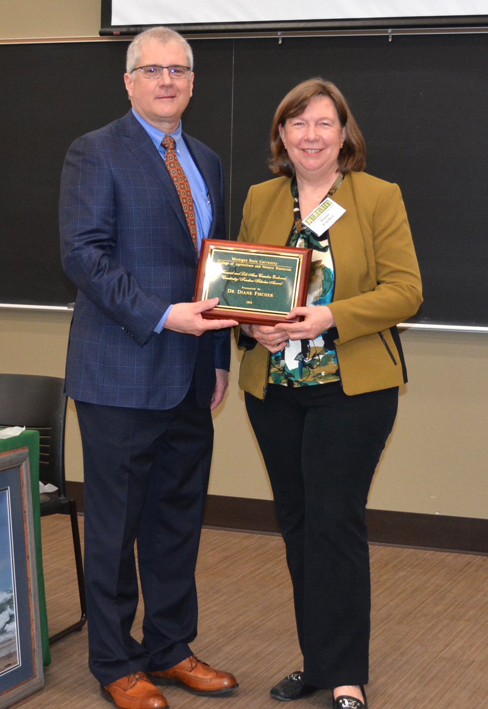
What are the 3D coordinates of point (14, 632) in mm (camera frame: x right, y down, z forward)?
(-729, 883, 2430)

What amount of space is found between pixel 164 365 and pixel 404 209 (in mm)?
883

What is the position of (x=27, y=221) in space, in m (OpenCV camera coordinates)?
(-1.24, -0.76, 4.38)

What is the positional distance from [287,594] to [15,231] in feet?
8.33

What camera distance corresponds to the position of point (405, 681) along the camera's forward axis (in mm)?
2623

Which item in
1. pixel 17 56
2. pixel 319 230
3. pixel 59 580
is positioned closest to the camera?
pixel 319 230

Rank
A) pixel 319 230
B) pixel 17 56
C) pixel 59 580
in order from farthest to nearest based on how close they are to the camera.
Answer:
pixel 17 56 > pixel 59 580 > pixel 319 230

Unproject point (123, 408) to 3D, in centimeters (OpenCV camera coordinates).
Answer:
(-37, 17, 234)

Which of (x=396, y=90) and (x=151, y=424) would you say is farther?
(x=396, y=90)

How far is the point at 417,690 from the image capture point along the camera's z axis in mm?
2562

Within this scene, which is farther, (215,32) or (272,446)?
(215,32)

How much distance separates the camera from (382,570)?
3703 millimetres

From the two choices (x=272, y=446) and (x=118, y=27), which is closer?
(x=272, y=446)

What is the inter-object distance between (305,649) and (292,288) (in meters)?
1.14

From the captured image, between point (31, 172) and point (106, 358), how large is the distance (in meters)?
2.40

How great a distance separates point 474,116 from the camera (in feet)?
12.2

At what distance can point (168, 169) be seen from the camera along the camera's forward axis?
2.39 metres

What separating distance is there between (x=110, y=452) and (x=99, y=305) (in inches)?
18.1

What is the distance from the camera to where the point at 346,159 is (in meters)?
2.36

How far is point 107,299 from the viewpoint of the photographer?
2.22 meters

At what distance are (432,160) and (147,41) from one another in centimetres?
192

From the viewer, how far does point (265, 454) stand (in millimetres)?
2473

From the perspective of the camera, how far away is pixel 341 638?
2.35 metres
